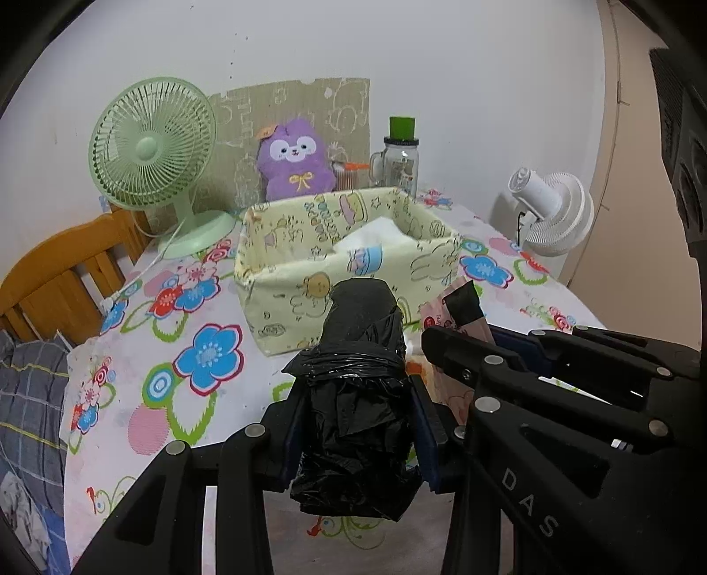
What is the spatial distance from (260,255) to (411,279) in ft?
0.559

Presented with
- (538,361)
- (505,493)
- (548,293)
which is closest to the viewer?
(505,493)

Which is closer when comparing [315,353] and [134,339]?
[315,353]

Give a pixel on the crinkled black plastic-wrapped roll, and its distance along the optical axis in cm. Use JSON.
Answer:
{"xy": [357, 398], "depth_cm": 9.7}

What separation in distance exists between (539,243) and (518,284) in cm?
46.9

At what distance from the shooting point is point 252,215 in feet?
0.942

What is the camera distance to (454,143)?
0.608 metres

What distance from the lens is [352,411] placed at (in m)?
0.092

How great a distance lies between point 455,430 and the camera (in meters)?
0.069

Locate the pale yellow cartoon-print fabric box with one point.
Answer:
[349, 248]

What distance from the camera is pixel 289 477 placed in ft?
0.214

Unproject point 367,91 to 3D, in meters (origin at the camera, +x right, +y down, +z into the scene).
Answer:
(0.026, -0.494, 0.471)

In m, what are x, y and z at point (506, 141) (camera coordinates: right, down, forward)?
(0.468, -0.522, 0.631)

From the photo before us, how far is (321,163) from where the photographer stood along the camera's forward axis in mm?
471

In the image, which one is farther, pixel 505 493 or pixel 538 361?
pixel 538 361

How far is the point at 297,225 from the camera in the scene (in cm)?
31.7

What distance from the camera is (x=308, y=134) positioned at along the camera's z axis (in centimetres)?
46.2

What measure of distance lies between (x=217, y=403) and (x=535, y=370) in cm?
24.2

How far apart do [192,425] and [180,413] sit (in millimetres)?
20
